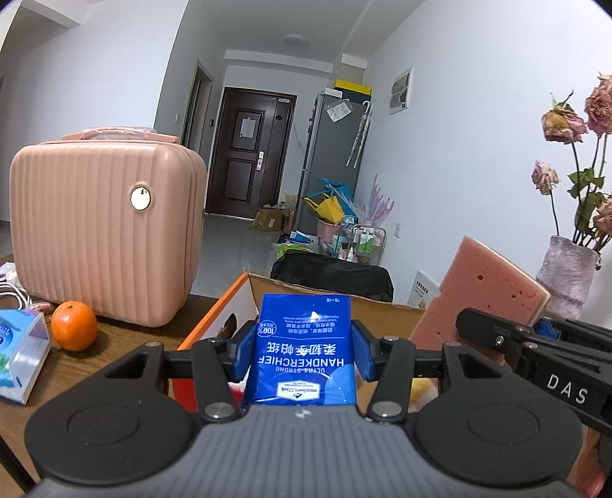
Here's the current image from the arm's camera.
Seen from the camera, of the sponge @ (481,295) and the brown table @ (114,341) the further one is the brown table.
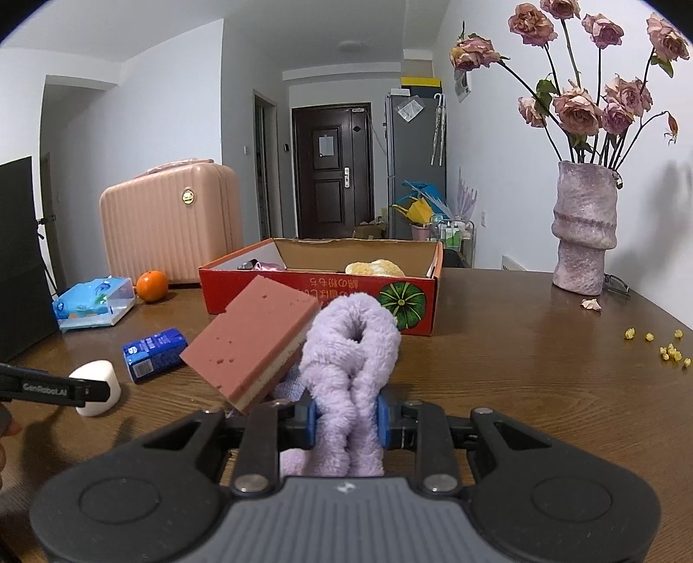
Seen from the camera, of the wooden table @ (520,368) and the twisted lilac plush scrunchie @ (352,355) the further one is the wooden table.
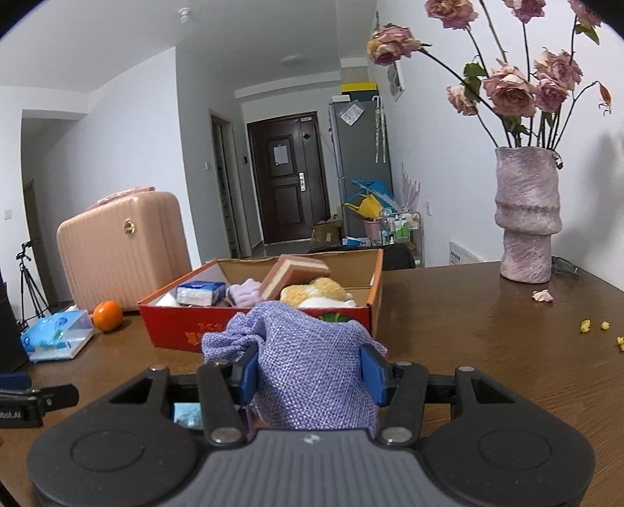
Seen from the camera, of the purple woven drawstring pouch @ (308,367) and the red cardboard box @ (176,326) the further one is the red cardboard box.
